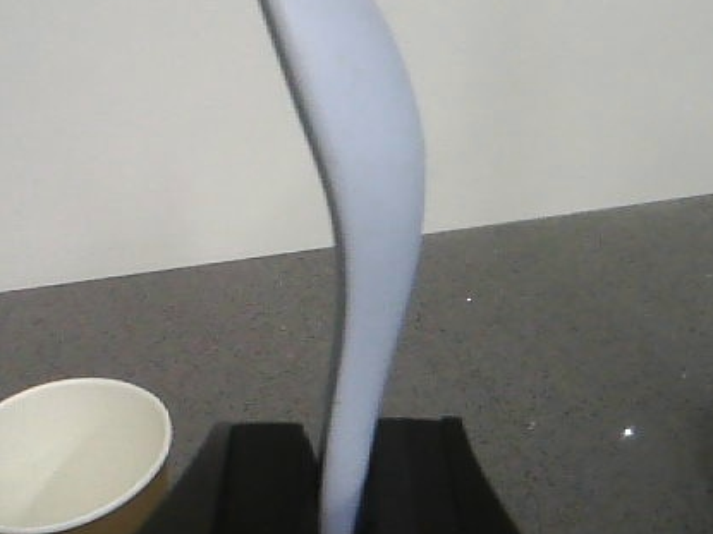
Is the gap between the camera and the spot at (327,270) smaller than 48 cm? no
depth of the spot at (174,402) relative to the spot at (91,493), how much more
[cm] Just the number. 17.9
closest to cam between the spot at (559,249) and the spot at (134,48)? spot at (134,48)
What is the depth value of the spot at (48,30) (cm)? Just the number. 61.8
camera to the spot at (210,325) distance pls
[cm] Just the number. 64.8
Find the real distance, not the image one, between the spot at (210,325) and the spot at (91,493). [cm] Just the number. 26.7
